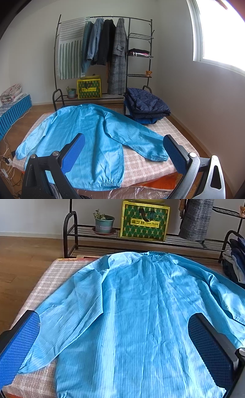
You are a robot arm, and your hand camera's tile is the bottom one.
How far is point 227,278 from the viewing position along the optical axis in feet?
2.54

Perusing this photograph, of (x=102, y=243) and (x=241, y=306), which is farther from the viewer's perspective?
(x=102, y=243)

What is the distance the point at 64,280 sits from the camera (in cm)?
69.3

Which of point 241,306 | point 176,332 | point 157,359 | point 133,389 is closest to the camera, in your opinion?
point 133,389

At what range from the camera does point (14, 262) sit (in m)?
1.28

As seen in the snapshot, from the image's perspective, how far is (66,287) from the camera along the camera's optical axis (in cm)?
64.1

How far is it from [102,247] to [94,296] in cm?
105.9

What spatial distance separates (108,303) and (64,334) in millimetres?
175

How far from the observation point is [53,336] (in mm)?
482

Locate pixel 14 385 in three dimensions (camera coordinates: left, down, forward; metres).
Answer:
(0.258, 0.233, 0.351)

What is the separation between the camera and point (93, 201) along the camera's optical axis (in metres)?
1.39

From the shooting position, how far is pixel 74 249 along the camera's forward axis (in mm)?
1468

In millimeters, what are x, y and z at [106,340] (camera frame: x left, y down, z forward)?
(41, 111, 462)

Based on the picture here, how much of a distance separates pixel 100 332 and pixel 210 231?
1.59 meters

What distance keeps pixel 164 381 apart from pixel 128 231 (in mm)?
1064

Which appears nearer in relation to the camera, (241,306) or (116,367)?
(116,367)

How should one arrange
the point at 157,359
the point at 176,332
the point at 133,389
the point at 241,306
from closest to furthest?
the point at 133,389 < the point at 157,359 < the point at 176,332 < the point at 241,306

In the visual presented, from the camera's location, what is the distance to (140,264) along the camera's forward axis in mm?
777

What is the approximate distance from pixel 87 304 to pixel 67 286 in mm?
135

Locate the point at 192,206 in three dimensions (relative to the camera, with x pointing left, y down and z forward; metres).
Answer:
(-0.468, -0.574, 0.995)

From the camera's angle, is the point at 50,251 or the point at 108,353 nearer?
the point at 108,353

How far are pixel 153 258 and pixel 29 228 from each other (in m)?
1.50

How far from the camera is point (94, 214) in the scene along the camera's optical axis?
121.4 cm
